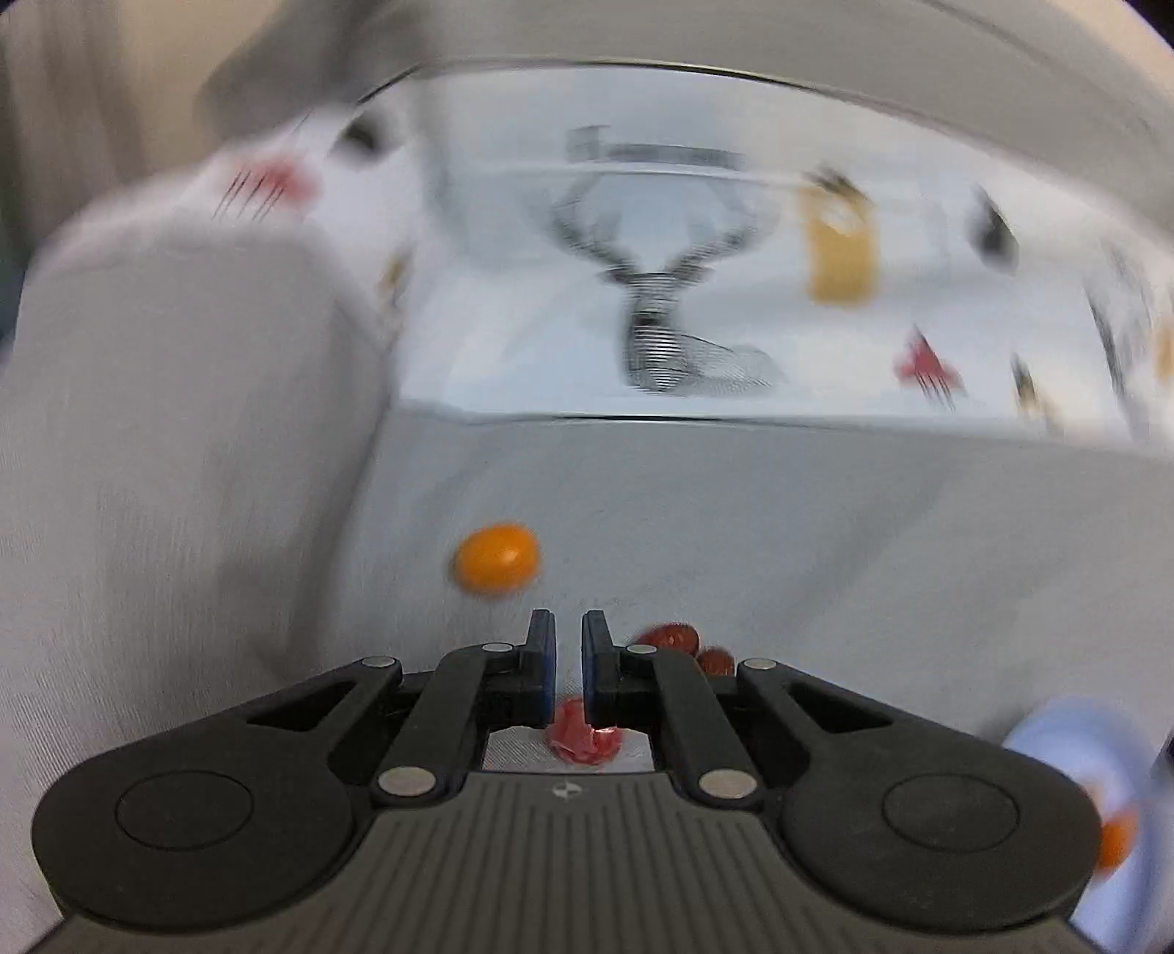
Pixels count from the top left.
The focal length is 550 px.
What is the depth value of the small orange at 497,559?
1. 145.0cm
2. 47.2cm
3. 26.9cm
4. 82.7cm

3. 26.9cm

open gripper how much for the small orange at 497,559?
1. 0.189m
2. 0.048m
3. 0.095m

2. 0.048m

